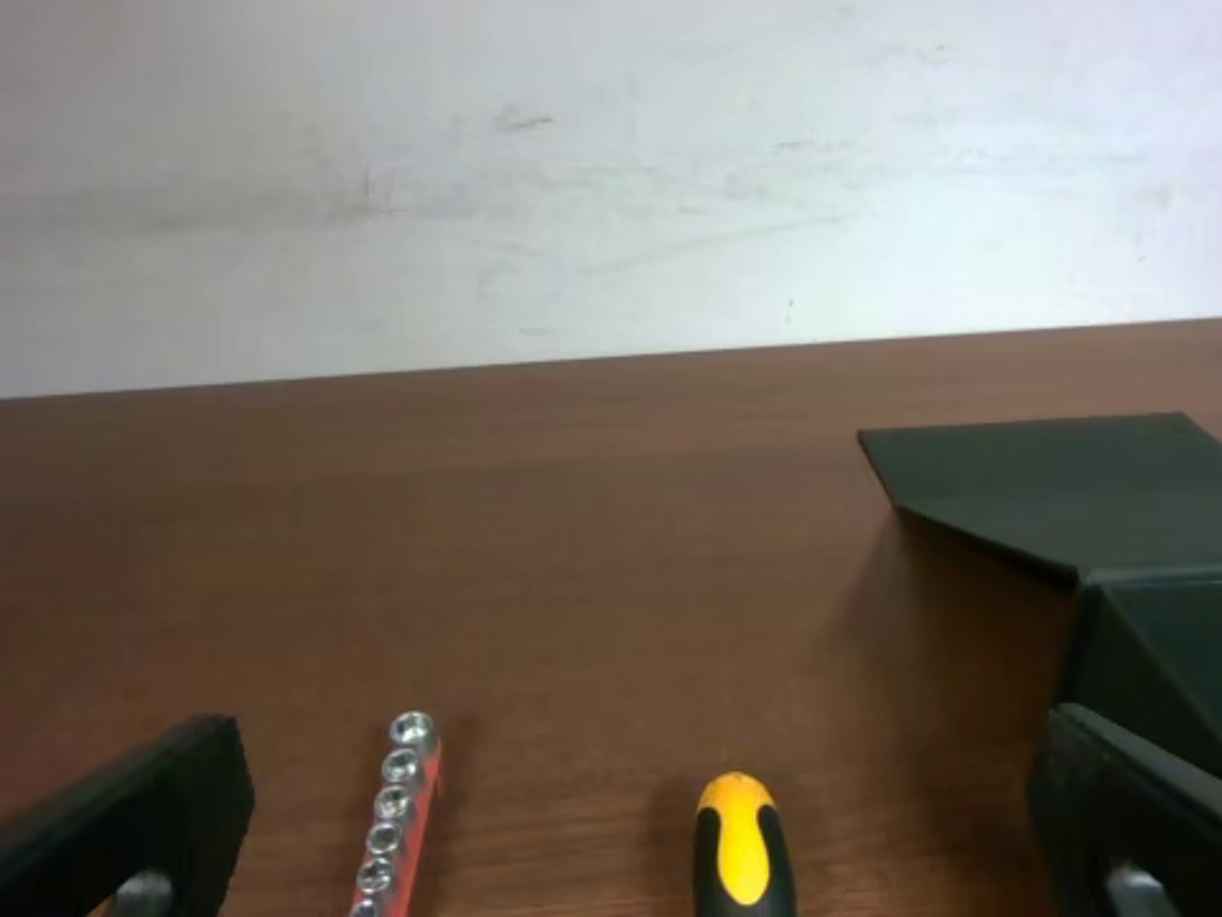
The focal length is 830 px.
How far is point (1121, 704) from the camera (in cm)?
24.6
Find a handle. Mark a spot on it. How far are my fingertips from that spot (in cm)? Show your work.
Where the fingertips would meet: pixel (636, 753), depth ≈ 9.5 cm
Handle: pixel (739, 852), depth ≈ 23.4 cm
Forward = object depth - fingertip depth = 23.4 - 9.5 = 13.9 cm
Right of the fingertips ≈ 2.8 cm
Down from the fingertips ≈ 7.7 cm
Distance = √(forward² + right² + down²) = √(13.9² + 2.8² + 7.7²) = 16.1 cm
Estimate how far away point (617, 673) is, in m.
0.339
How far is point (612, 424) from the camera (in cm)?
52.3
